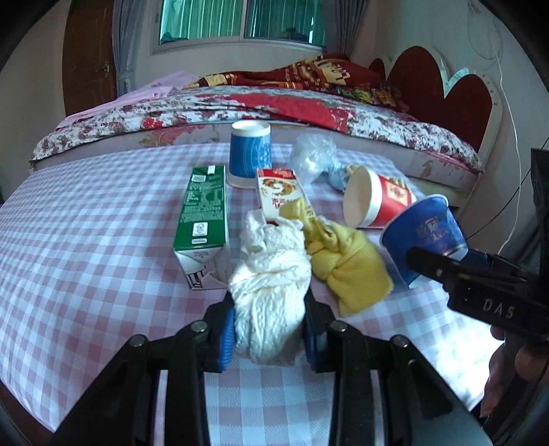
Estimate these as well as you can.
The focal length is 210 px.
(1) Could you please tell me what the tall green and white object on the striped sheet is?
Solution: It is a green and white box with printing on it.
(2) Along the camera's depth axis, how much farther is the point at (322, 58) than the white wad located at (271, 285) in metres? Round it.
Solution: 1.04
(3) Which of the point at (158, 158) and the point at (334, 286) is the camera farther from?
Solution: point at (158, 158)
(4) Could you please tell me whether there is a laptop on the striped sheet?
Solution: No, there isn't.
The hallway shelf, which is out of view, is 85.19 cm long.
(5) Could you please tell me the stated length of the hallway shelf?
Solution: 85.19 cm
(6) Estimate how far from the lens the point at (110, 237) is. Measure in metres. Round it.
Solution: 0.20
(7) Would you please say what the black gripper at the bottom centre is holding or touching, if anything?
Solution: It appears to be holding a crumpled white wad between its two fingers.
